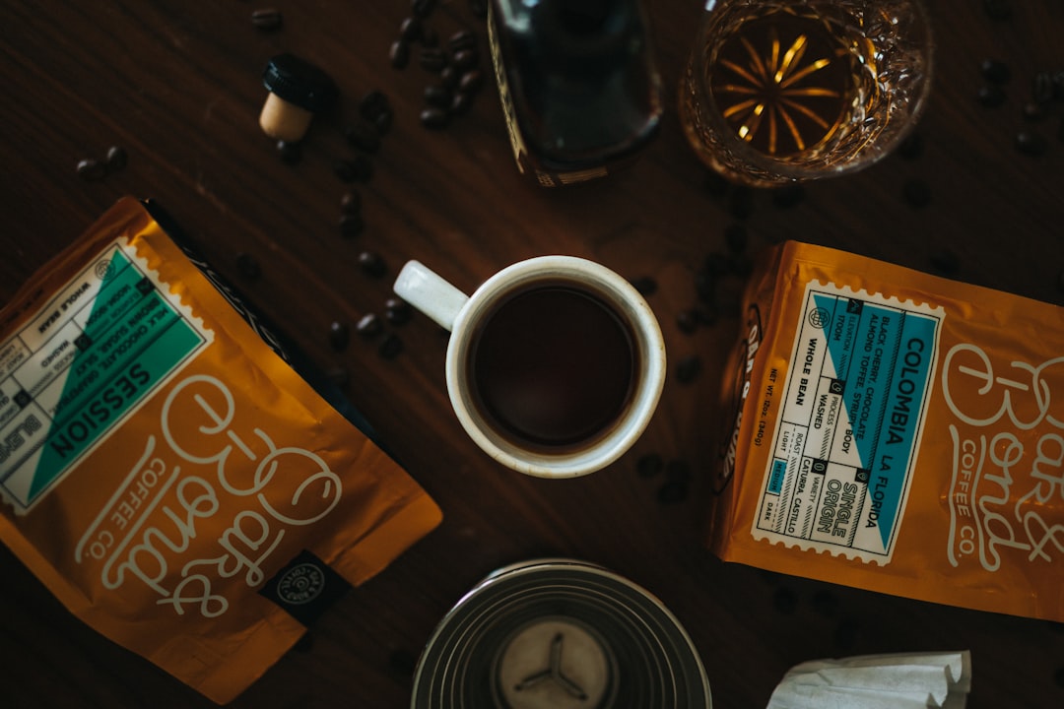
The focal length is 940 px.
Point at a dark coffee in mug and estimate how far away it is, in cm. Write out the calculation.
Position in the image: (553, 366)
Edge pixels: (527, 447), (580, 286)
Apparent size = √((580 - 527)² + (447 - 286)²) = 169 px
Physical size ≈ 6.7 cm
Distance = focal length · physical size / apparent size = 940 · 6.7 / 169 = 37.3 cm
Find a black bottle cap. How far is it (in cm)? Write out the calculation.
Position in the image: (300, 83)
Edge pixels: (266, 65), (335, 101)
Apparent size = √((335 - 266)² + (101 - 65)²) = 78 px
Physical size ≈ 3.1 cm
Distance = focal length · physical size / apparent size = 940 · 3.1 / 78 = 37.4 cm
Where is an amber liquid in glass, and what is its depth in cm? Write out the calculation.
Position in the image: (785, 82)
Edge pixels: (707, 82), (860, 83)
Apparent size = √((860 - 707)² + (83 - 82)²) = 153 px
Physical size ≈ 6.2 cm
Distance = focal length · physical size / apparent size = 940 · 6.2 / 153 = 38.1 cm
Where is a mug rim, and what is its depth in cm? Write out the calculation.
Position in the image: (619, 427)
Edge pixels: (548, 477), (573, 257)
Apparent size = √((573 - 548)² + (477 - 257)²) = 221 px
Physical size ≈ 8.0 cm
Distance = focal length · physical size / apparent size = 940 · 8.0 / 221 = 34.0 cm
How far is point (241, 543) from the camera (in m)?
0.371
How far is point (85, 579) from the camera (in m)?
0.370
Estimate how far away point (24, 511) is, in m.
0.367
